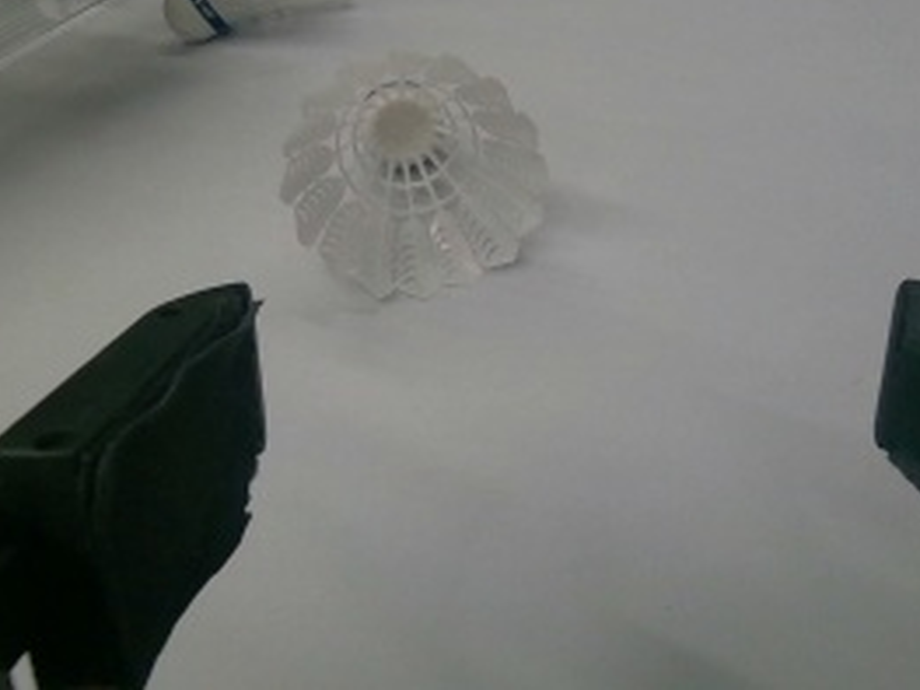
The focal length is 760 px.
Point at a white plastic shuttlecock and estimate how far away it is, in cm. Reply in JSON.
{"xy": [418, 173], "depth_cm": 19.3}
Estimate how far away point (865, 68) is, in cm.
24.7
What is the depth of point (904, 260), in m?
0.184
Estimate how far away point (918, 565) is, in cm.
13.2
